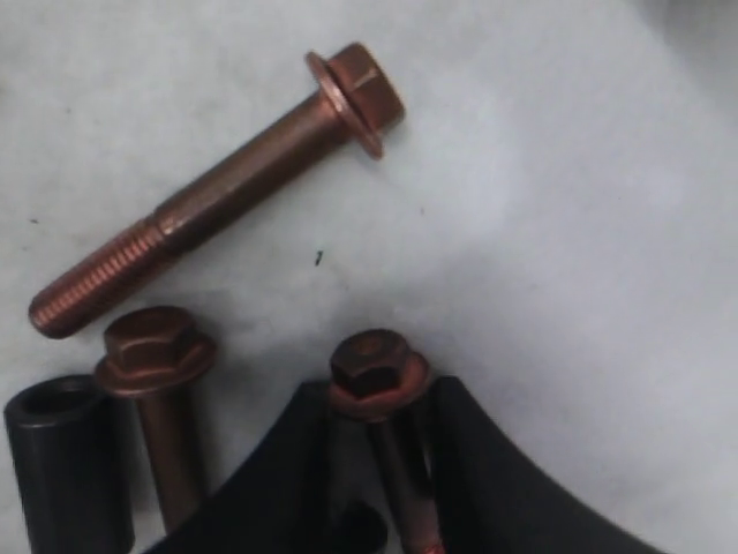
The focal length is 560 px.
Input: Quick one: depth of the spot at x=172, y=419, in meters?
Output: 0.097
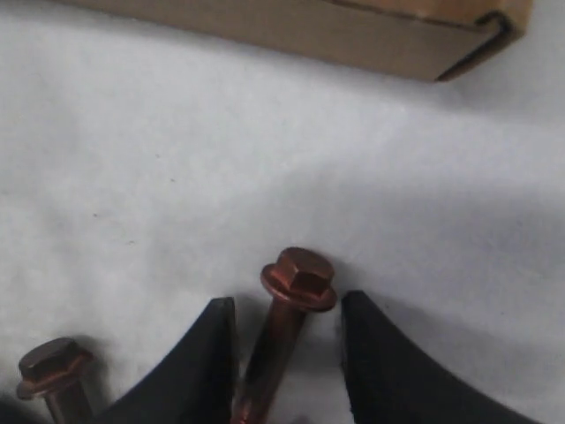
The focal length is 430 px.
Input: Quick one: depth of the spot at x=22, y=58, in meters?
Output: 0.115
